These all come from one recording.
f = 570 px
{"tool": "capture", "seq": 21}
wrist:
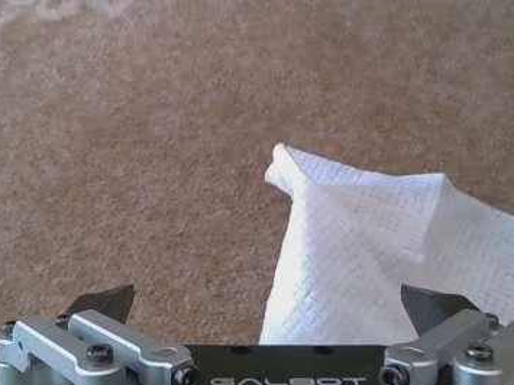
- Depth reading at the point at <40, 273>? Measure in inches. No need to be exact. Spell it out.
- Eleven inches.
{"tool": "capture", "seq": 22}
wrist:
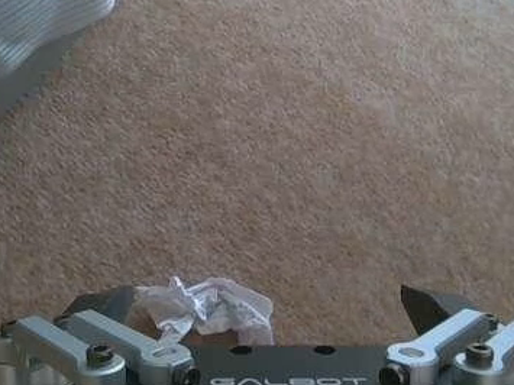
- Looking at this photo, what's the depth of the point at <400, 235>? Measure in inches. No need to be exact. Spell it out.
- Thirteen inches.
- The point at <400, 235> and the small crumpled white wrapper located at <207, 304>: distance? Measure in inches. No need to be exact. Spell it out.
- Five inches.
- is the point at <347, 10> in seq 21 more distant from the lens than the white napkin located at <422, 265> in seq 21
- Yes.
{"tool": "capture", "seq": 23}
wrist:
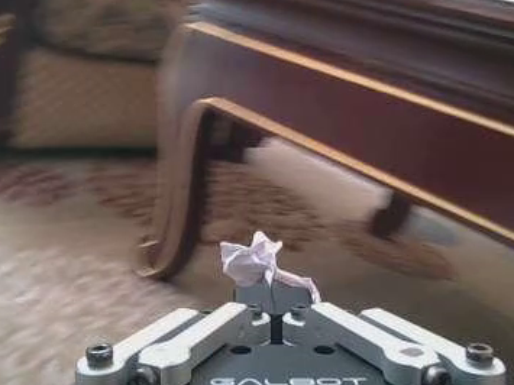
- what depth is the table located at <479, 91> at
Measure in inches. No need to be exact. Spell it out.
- Twenty inches.
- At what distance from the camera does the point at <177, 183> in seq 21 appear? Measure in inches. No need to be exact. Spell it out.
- Twelve inches.
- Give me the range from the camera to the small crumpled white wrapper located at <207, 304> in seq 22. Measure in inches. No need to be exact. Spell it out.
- Ten inches.
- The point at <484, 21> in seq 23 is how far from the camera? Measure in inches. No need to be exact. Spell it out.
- Nineteen inches.
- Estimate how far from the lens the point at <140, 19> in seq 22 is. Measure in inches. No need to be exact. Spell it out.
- Fourteen inches.
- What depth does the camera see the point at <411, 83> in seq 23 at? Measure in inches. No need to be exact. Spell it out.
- Twenty-two inches.
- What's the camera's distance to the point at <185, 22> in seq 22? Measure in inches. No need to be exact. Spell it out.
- Fifteen inches.
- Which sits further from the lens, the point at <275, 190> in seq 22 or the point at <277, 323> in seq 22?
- The point at <275, 190> in seq 22.
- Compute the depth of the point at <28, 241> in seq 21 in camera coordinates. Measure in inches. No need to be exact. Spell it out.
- Eleven inches.
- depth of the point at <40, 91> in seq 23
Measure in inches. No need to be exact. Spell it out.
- Forty-five inches.
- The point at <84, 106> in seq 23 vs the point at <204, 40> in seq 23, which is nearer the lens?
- The point at <204, 40> in seq 23.
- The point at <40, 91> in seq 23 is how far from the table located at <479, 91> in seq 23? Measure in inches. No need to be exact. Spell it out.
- Thirty-five inches.
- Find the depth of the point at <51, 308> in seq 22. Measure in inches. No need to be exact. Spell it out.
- Ten inches.
